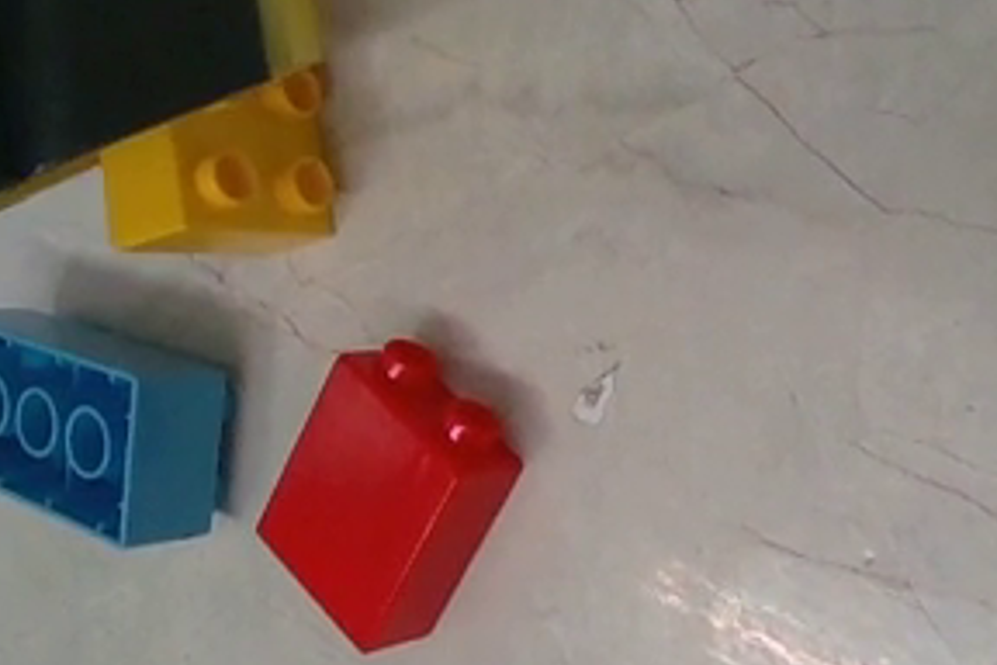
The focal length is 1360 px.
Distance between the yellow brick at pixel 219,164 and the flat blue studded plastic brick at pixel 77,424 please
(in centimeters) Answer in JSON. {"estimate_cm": 6.1}
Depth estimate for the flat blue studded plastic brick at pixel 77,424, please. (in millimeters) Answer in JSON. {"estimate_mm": 248}
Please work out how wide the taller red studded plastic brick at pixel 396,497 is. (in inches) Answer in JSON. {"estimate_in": 1.4}
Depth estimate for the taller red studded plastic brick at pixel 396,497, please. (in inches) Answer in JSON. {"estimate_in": 8.4}
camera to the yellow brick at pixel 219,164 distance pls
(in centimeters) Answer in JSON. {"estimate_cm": 22.0}
